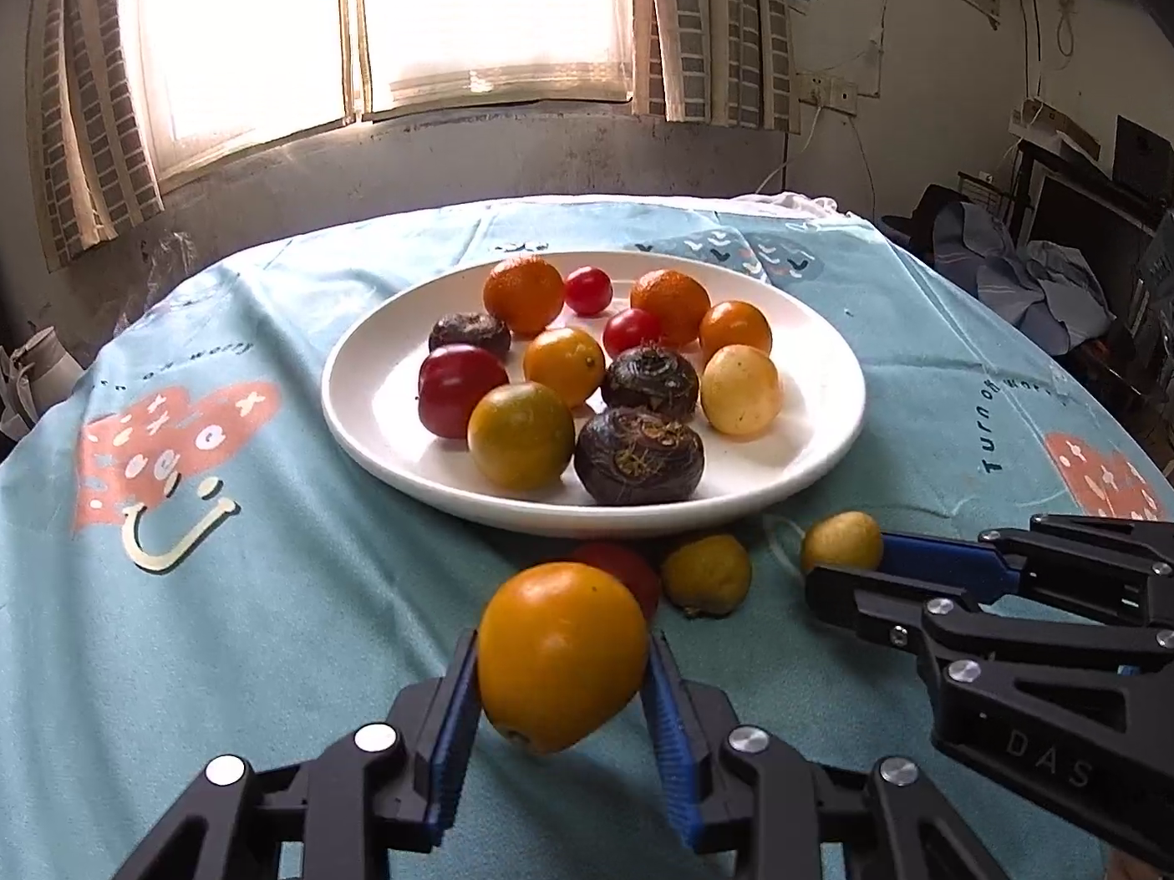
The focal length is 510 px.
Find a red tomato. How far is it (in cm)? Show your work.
Location: (459, 374)
Opposite edges: (424, 425), (482, 349)
Size in pixels = sqrt((482 - 424)**2 + (425 - 349)**2) = 96 px
Real size ~ 3.9 cm
Distance from the camera = focal length * real size / size in pixels = 510 * 3.9 / 96 = 20.7 cm
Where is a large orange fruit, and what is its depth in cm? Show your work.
Location: (561, 638)
Opposite edges: (562, 562), (562, 749)
Size in pixels = 749 - 562 = 187 px
Real size ~ 3.9 cm
Distance from the camera = focal length * real size / size in pixels = 510 * 3.9 / 187 = 10.6 cm
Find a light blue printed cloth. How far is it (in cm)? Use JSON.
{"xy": [339, 616], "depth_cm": 15.9}
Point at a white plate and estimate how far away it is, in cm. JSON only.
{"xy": [372, 367], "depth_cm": 24.1}
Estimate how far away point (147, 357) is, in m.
0.320
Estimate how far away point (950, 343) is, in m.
0.270
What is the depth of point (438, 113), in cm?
76.5
